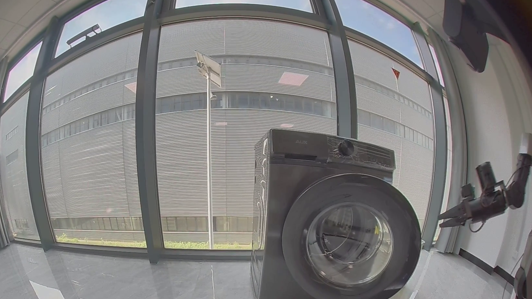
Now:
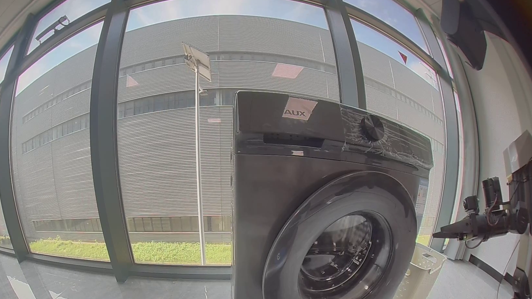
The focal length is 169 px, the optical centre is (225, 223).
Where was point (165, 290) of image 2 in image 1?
[193, 268]
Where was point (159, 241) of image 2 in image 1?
[188, 229]
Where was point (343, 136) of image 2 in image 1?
[327, 154]
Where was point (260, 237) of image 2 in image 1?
[280, 210]
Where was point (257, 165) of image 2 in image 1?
[280, 170]
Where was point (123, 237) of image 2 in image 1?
[157, 224]
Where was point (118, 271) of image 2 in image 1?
[151, 253]
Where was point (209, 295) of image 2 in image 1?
[230, 271]
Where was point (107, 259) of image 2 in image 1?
[138, 245]
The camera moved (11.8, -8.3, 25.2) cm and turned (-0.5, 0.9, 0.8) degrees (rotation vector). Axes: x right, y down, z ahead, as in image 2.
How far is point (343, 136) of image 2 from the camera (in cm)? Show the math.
Match in image 1: (327, 154)
Lens distortion: too large to triangulate
Estimated depth ≈ 26.2 cm
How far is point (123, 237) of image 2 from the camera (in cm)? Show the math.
Match in image 1: (157, 224)
Lens distortion: too large to triangulate
Estimated depth ≈ 101.3 cm
